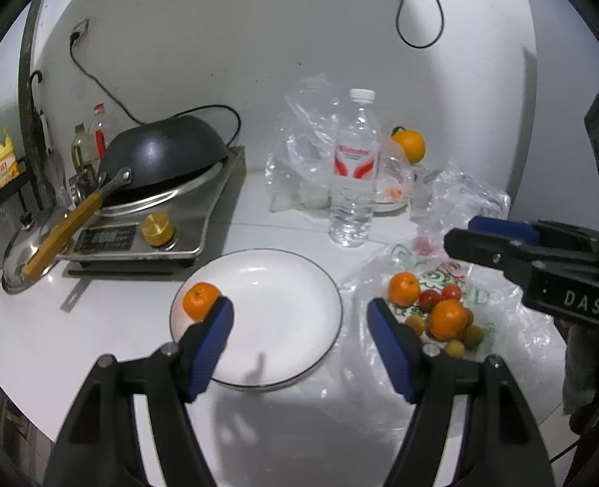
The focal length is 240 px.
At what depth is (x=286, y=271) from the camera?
0.288 meters

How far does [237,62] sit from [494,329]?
2.414 feet

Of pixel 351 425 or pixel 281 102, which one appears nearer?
pixel 351 425

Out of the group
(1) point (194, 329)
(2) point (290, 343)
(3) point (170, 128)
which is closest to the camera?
(1) point (194, 329)

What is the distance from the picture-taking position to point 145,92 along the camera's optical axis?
1.546 ft

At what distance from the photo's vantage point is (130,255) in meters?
0.242

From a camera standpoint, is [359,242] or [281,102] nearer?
[359,242]

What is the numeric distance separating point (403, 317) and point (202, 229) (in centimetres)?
25.7

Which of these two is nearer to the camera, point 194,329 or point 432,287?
point 194,329

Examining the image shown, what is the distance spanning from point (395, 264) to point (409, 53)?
0.590 m

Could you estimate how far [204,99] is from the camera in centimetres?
51.3

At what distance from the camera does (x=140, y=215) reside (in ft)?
0.935

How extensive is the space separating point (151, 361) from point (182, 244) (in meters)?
0.211

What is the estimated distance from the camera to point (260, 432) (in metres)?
0.151

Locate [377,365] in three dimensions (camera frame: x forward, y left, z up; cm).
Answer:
(19.9, -7.4, -11.6)

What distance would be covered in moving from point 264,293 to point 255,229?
0.152 m

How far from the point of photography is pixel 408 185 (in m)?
0.409

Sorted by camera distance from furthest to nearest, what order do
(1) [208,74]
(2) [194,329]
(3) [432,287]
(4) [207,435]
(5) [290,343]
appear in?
(1) [208,74]
(3) [432,287]
(5) [290,343]
(4) [207,435]
(2) [194,329]

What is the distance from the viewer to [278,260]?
294 millimetres

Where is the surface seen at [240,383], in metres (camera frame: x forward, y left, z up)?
(0.169, 0.048, -0.114)

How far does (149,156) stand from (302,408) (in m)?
0.413

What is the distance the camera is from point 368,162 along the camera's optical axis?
0.923 ft

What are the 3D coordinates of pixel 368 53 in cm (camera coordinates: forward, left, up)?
(45.7, -18.0, 48.8)
